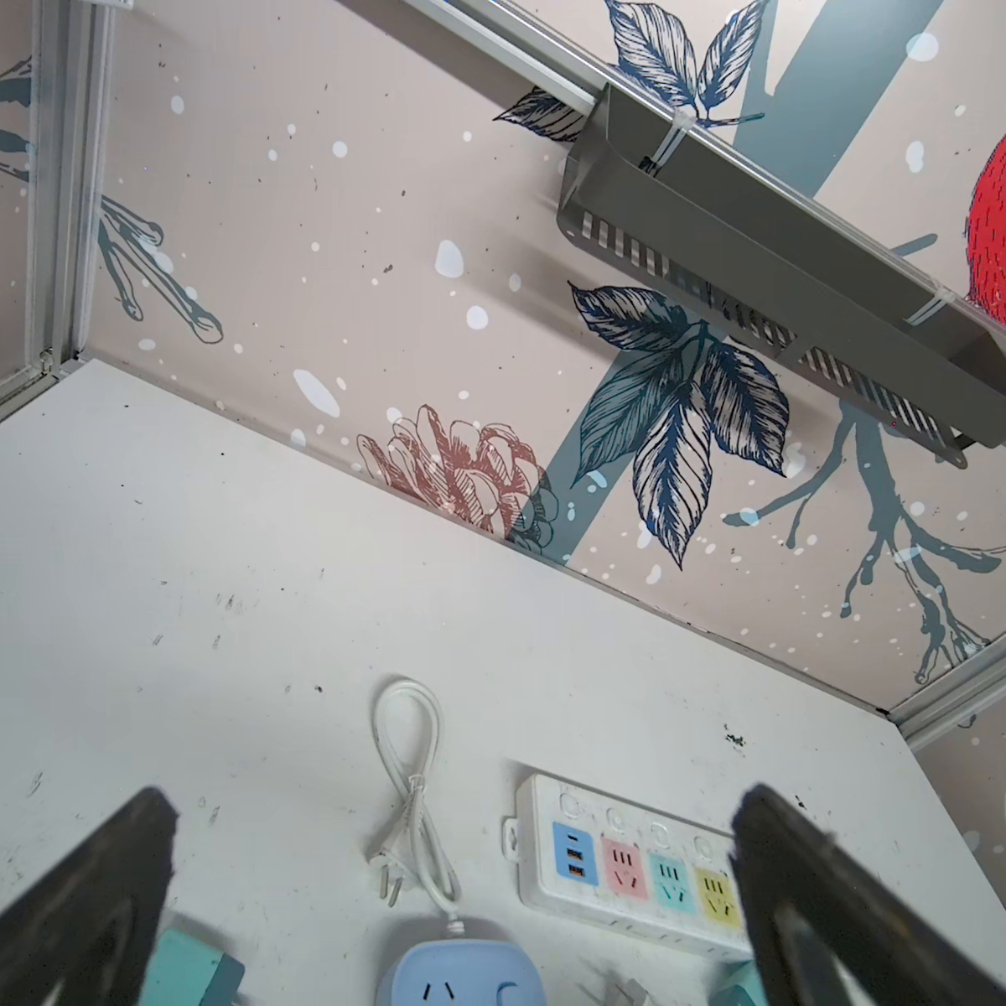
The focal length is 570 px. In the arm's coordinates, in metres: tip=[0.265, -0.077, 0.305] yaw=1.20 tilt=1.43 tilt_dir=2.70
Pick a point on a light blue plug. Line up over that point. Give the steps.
Light blue plug: at (450, 969)
Spot straight below the gripper: below the image
Offset right in the image ≈ 0.132 m
Offset up in the image ≈ 0.065 m
Image right, in the arm's axes = (cos(yaw), sin(yaw)) = (cos(1.20), sin(1.20)) = (0.362, 0.932)
Image up, in the arm's axes = (-sin(yaw), cos(yaw)) = (-0.932, 0.362)
Move = offset right · image right + offset up · image up = 0.132 · (0.362, 0.932) + 0.065 · (-0.932, 0.362) = (-0.013, 0.147) m
Goal = tip + move = (0.265, -0.077) + (-0.013, 0.147) = (0.252, 0.070) m
Length of the move = √((-0.013)² + 0.147²) = 0.148 m
Lined up before moving (within 0.02 m)? 0.148 ≥ 0.02, so no
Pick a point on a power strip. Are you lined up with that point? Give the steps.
Power strip: at (624, 868)
Spot straight below the gripper: below the image
Offset right in the image ≈ 0.274 m
Offset up in the image ≈ 0.138 m
Image right, in the arm's axes = (cos(yaw), sin(yaw)) = (cos(1.20), sin(1.20)) = (0.362, 0.932)
Image up, in the arm's axes = (-sin(yaw), cos(yaw)) = (-0.932, 0.362)
Move = offset right · image right + offset up · image up = 0.274 · (0.362, 0.932) + 0.138 · (-0.932, 0.362) = (-0.029, 0.305) m
Goal = tip + move = (0.265, -0.077) + (-0.029, 0.305) = (0.236, 0.228) m
Length of the move = √((-0.029)² + 0.305²) = 0.306 m
Lined up (within 0.02 m)? 0.306 ≥ 0.02, so no
